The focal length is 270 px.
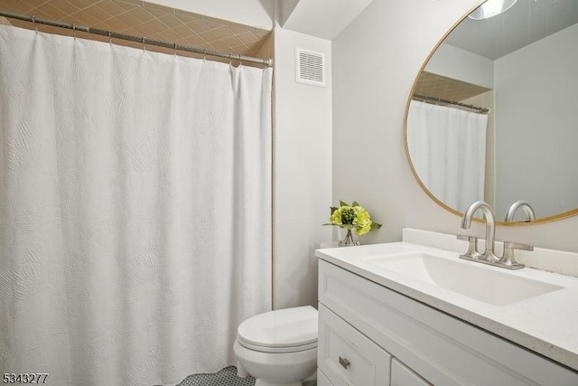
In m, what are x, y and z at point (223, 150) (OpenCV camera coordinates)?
(-0.40, -0.26, 1.66)

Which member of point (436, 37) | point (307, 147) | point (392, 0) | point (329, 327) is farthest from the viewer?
point (307, 147)

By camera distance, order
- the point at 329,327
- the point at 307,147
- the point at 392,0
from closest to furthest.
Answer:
1. the point at 329,327
2. the point at 392,0
3. the point at 307,147

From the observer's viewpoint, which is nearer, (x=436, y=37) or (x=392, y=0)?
(x=436, y=37)

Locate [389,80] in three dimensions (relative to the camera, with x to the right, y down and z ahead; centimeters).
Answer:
(51, -57, 140)

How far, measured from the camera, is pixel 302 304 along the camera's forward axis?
1.81 meters

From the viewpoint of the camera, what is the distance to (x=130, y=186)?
58.3 inches

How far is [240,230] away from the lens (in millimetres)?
1684

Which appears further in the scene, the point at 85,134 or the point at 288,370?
the point at 85,134

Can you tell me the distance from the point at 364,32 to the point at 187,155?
1.25 m

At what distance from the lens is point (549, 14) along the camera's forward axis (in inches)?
33.1

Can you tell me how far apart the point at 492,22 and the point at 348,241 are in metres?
1.09

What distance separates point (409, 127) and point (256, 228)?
1023 millimetres

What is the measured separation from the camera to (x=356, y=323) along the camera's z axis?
2.73 feet

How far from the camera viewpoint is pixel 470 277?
883mm

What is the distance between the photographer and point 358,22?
1.63m

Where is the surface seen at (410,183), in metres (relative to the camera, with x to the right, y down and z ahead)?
(0.57, -0.05, 1.29)

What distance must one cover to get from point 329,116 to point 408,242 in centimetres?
103

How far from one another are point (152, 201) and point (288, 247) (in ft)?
2.80

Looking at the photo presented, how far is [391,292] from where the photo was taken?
0.71 meters

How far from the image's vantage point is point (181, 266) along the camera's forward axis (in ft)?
5.16

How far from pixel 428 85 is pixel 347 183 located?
718 millimetres

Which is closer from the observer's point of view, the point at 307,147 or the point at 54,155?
the point at 54,155
